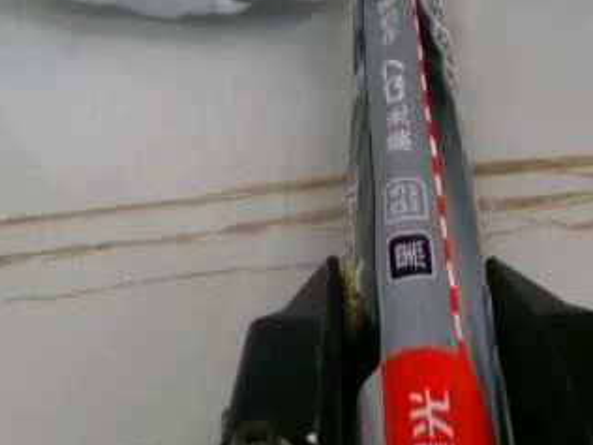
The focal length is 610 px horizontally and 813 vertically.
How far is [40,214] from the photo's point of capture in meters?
0.149

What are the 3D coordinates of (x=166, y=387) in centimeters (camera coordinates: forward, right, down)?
(11.8, -2.5, 2.4)

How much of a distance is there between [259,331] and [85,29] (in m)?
0.118

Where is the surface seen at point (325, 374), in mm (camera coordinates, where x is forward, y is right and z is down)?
(105, 5, 20)

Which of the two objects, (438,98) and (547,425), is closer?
(547,425)

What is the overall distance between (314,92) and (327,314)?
0.223 feet

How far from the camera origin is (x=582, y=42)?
184 mm

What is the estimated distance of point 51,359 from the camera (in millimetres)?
123

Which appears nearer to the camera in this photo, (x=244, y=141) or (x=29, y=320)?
(x=29, y=320)

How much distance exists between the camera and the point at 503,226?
139 millimetres

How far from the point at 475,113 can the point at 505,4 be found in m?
0.048

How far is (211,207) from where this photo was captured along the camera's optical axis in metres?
0.147

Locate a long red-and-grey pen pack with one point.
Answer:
(411, 282)

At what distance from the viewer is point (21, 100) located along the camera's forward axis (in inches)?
6.95

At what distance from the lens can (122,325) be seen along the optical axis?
12.8 centimetres

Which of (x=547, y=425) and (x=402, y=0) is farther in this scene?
(x=402, y=0)

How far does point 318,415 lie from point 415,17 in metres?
0.091

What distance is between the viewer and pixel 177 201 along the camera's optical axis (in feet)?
0.489
